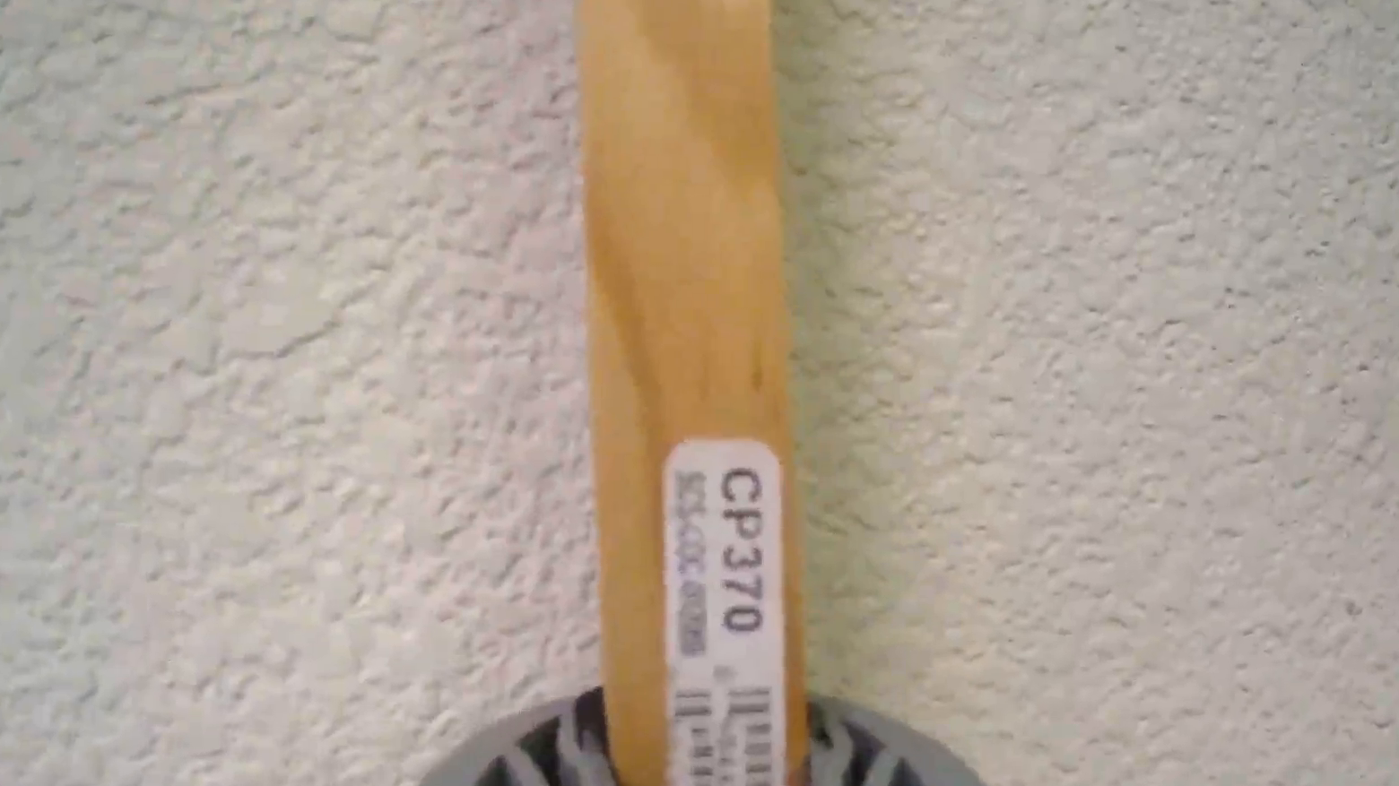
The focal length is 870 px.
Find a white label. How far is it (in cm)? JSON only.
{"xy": [726, 532], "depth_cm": 8.0}
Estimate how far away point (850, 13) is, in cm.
12.0
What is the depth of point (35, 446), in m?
0.100
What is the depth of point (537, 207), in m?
0.112
